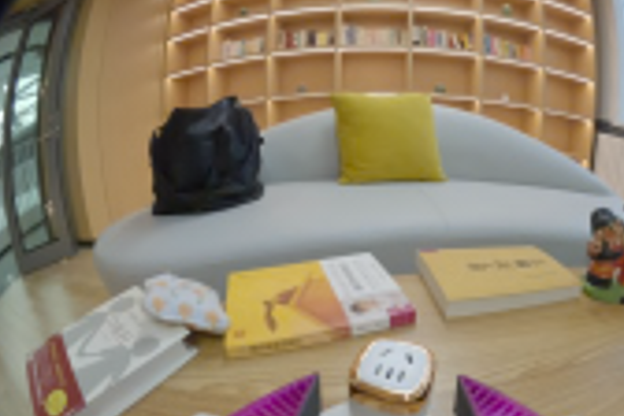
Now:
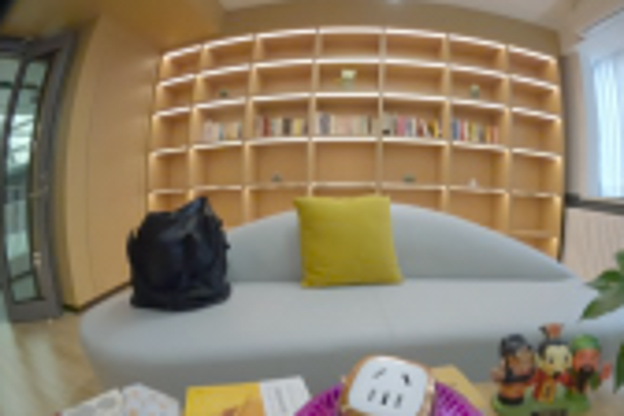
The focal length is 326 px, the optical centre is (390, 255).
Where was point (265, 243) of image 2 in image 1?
[299, 142]
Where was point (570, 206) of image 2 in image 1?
[601, 131]
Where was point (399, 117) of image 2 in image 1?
[429, 30]
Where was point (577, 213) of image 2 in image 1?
[608, 139]
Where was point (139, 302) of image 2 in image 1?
[161, 210]
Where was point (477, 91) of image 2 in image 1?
[509, 10]
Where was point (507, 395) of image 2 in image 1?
[597, 275]
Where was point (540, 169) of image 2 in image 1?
[572, 91]
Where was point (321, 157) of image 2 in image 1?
[348, 68]
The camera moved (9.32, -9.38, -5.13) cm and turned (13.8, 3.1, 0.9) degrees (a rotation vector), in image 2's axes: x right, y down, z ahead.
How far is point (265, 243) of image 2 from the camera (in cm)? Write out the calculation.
Match in image 1: (299, 142)
Lens distortion: too large to triangulate
Depth ≈ 127.2 cm
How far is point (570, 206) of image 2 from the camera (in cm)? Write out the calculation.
Match in image 1: (601, 131)
Lens distortion: too large to triangulate
Depth ≈ 282.6 cm
